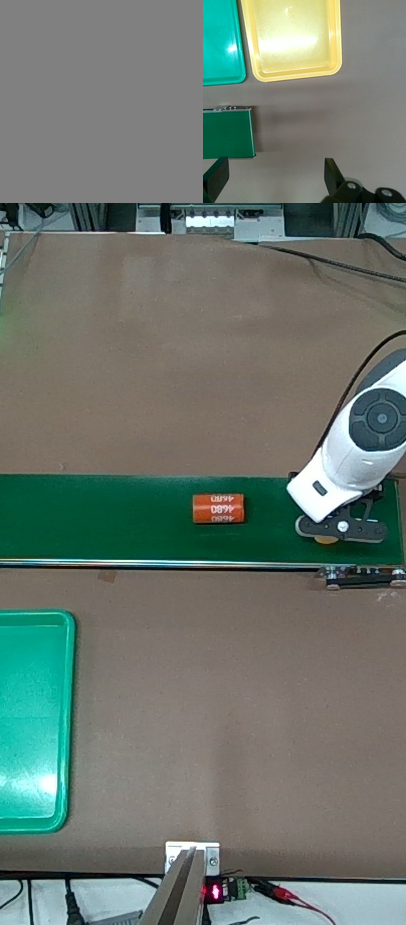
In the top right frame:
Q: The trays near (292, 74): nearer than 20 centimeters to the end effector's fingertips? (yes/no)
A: No.
